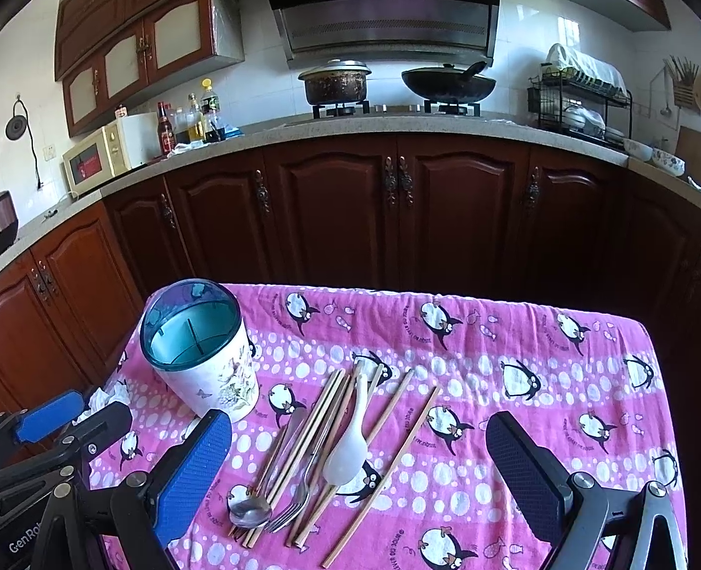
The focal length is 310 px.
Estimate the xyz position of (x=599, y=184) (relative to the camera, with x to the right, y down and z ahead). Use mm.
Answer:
(806, -367, 727)

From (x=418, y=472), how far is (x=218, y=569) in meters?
0.22

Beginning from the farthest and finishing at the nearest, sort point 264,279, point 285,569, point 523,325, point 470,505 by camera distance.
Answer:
point 264,279 → point 523,325 → point 470,505 → point 285,569

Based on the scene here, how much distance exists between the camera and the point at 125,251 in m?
1.11

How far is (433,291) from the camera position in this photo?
1.06m

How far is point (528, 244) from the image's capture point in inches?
35.26

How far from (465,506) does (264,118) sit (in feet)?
5.14

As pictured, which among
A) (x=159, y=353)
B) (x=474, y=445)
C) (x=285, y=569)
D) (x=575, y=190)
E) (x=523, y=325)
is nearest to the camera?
(x=285, y=569)

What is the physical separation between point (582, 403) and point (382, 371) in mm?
264

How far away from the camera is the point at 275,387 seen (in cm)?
36.4

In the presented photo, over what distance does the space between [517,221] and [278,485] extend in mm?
951

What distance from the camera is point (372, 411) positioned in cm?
32.2

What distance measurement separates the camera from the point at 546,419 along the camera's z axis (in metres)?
0.28

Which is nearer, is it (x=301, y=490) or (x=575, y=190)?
(x=301, y=490)

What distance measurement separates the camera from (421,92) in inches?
36.33

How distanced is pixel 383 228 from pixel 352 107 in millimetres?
496

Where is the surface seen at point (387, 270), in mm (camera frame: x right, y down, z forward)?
(125, -50, 1037)

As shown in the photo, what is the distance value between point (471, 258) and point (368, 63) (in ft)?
3.18

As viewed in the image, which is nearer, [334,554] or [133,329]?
[334,554]

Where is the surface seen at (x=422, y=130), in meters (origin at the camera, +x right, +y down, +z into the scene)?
(0.193, -0.434, 0.762)

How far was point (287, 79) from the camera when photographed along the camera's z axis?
3.871 feet

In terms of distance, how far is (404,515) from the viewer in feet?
0.70

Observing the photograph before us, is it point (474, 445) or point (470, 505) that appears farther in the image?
point (474, 445)
